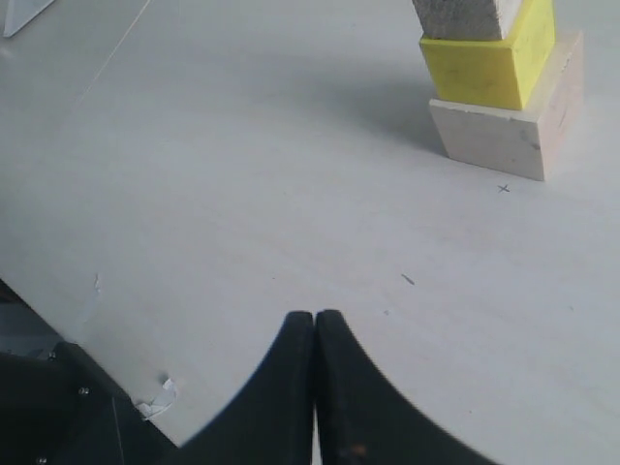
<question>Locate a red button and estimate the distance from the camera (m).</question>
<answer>no red button visible</answer>
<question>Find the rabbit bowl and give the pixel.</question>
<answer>not in this picture</answer>
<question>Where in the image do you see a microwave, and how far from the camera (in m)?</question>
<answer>not in view</answer>
